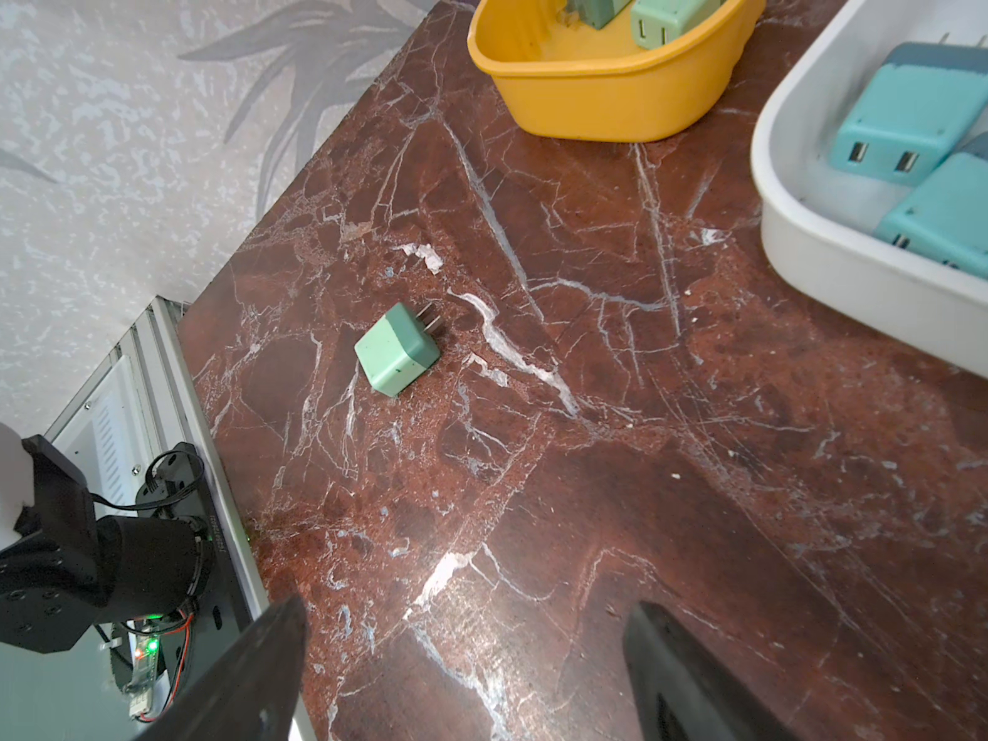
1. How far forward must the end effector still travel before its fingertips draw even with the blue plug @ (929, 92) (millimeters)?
Still 150 millimeters.
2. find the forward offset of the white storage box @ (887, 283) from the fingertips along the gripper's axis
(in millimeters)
Looks like 86 millimeters.
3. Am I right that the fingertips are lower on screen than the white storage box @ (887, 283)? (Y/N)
Y.
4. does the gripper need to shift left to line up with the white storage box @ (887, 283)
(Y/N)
N
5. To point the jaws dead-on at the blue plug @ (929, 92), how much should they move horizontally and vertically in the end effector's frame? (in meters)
The sideways and vertical offset from the gripper's axis to the blue plug @ (929, 92) is 0.197 meters to the right and 0.109 meters up.
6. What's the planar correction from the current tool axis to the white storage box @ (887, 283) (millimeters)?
Aligning the claw with the white storage box @ (887, 283) in the end effector's frame takes 149 millimeters to the right and 49 millimeters up.
